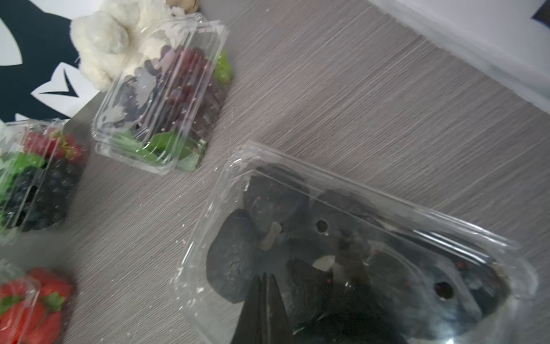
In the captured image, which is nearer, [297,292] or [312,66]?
[297,292]

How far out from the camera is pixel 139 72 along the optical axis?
0.26 metres

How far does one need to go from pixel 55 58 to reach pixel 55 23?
0.226 ft

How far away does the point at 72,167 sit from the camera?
0.38 metres

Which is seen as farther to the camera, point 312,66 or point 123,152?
point 312,66

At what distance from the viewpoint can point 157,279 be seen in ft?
0.85

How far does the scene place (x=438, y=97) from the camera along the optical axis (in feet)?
0.65

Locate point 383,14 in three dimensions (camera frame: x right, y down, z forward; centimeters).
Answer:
(15.2, -19.0, 24.6)

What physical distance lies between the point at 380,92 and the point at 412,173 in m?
0.09

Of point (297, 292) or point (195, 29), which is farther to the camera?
point (195, 29)

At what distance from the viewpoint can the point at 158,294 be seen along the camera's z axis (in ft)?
0.83

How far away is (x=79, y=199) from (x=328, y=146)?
0.46m

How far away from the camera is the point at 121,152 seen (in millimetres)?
246

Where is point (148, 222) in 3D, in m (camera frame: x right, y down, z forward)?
(-0.177, 0.069, 0.293)

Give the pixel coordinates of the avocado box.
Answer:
(342, 238)

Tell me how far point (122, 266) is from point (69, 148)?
0.853 ft

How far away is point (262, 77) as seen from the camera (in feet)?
0.95

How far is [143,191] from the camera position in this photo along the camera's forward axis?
1.028 ft
